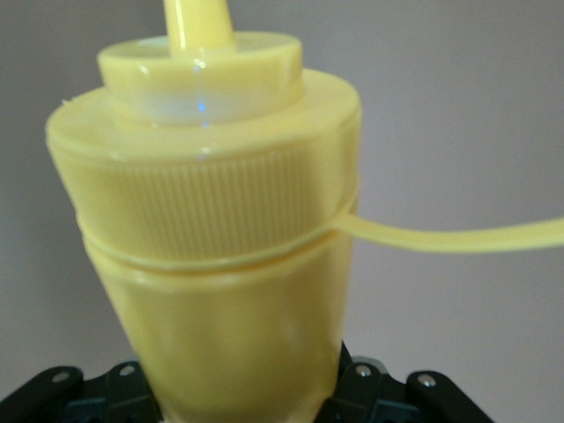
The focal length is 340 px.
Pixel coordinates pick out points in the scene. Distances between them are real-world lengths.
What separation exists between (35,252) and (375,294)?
13.14 inches

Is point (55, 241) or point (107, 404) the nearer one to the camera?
point (107, 404)

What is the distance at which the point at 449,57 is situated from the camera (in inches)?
11.34

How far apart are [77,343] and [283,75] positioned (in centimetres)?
33.1

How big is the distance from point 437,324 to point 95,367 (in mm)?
350

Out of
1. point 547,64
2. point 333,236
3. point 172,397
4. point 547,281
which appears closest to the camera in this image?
point 172,397

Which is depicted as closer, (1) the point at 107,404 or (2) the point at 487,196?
(1) the point at 107,404

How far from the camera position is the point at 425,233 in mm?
315

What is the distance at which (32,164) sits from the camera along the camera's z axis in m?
0.315

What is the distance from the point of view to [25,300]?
340 millimetres

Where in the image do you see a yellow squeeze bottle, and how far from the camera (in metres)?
(220, 256), 0.083 metres

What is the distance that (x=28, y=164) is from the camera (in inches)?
12.41

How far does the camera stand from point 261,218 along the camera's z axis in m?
0.098

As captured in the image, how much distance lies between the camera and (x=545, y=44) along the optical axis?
0.934 feet

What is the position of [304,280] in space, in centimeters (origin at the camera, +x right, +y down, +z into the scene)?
(0.6, 1.9, 9.4)

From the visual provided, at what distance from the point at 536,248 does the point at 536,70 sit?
157 mm

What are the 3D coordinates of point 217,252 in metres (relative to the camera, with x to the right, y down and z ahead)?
(-0.016, 0.010, 0.083)

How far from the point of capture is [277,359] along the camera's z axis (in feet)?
0.253
